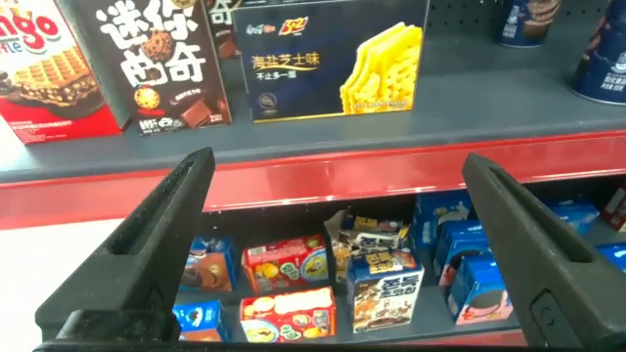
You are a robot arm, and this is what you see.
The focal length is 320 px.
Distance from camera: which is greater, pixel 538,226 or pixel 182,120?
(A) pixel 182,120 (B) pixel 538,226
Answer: A
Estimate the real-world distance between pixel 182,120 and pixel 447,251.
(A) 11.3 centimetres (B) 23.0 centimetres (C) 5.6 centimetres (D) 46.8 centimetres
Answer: D
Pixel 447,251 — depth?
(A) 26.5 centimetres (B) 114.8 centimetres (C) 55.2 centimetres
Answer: C
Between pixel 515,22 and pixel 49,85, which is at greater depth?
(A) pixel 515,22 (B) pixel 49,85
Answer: A
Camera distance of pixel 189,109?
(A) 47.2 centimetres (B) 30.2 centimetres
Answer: B
